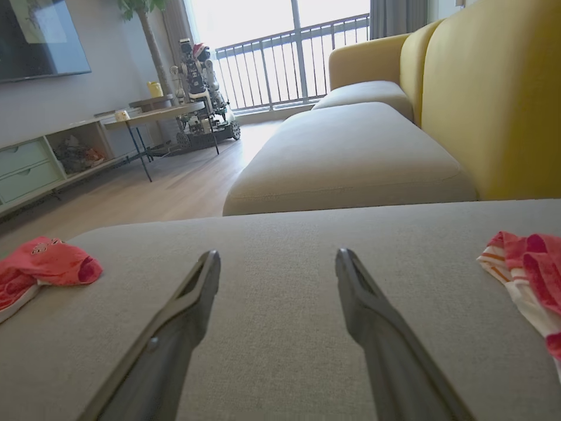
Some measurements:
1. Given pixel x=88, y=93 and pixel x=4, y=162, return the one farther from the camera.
pixel x=88, y=93
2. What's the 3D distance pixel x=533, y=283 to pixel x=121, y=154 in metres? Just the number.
2.71
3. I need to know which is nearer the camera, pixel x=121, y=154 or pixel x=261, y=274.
pixel x=261, y=274
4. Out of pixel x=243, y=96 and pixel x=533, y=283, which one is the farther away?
pixel x=243, y=96
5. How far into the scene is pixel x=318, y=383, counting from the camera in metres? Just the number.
0.20
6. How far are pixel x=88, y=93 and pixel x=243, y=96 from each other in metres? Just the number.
1.82
